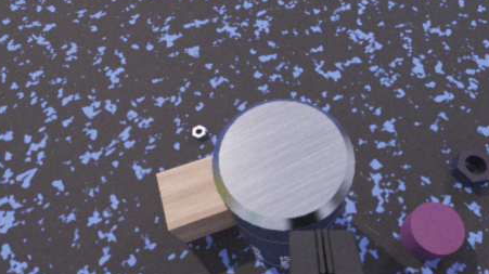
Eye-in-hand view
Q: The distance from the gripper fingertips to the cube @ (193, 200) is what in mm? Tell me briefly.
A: Distance is 119 mm.
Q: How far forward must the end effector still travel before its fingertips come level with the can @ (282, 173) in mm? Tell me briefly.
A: Still 23 mm.
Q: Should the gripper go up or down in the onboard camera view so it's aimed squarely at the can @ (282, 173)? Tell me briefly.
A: In the picture, up.
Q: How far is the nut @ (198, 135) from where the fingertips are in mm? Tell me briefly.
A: My estimate: 183 mm.
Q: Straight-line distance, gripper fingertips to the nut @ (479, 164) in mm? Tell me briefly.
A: It's 197 mm.
